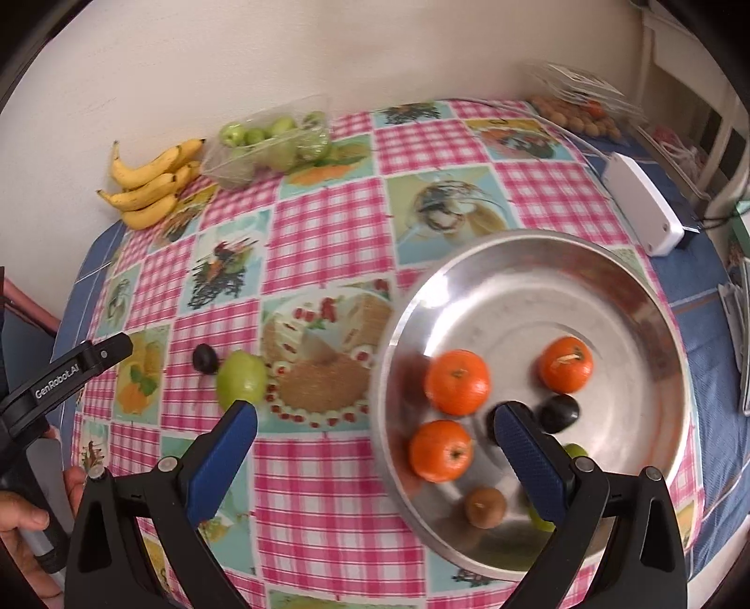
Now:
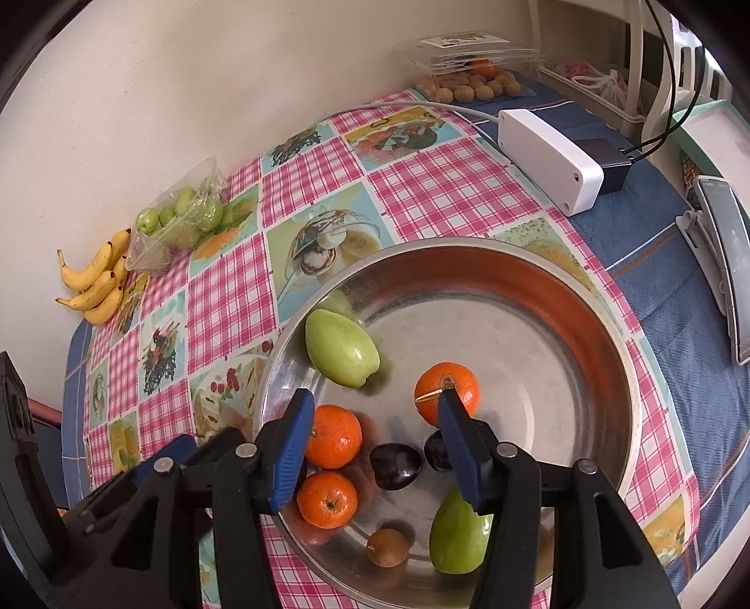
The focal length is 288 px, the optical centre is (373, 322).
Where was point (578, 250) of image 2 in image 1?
[653, 284]
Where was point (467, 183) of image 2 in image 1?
[578, 201]
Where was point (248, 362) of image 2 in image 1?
[353, 295]
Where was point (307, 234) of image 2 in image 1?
[434, 194]
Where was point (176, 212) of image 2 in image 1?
[272, 134]
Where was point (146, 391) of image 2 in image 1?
[192, 305]
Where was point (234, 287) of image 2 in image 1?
[340, 219]
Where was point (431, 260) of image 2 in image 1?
[563, 252]
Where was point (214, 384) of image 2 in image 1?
[300, 311]
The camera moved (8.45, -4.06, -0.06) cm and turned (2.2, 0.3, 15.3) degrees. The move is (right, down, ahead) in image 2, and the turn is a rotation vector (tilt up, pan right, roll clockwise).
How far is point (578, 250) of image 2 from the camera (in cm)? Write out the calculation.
In image 1: (653, 284)
Lens distortion: too large to triangulate
Estimated depth ≈ 17.2 cm
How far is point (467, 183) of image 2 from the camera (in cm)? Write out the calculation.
In image 1: (578, 201)
Lens distortion: too large to triangulate
Estimated depth ≈ 22.4 cm
